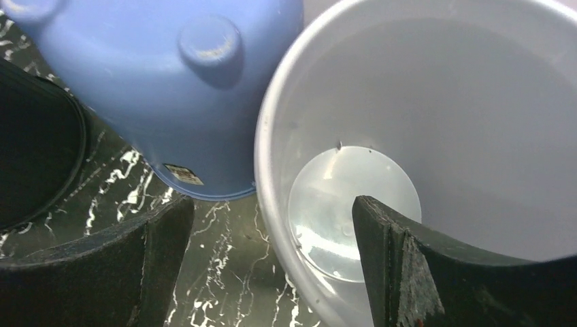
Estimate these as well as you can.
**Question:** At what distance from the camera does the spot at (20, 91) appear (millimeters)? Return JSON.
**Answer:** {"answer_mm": 336}

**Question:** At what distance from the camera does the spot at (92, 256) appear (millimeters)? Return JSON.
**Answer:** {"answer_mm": 71}

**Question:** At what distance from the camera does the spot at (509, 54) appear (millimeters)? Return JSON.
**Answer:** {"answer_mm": 215}

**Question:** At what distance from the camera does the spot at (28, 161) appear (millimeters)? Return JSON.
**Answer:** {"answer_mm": 346}

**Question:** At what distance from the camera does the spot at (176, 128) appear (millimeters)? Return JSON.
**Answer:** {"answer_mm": 216}

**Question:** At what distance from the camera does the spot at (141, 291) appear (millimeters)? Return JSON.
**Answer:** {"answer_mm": 94}

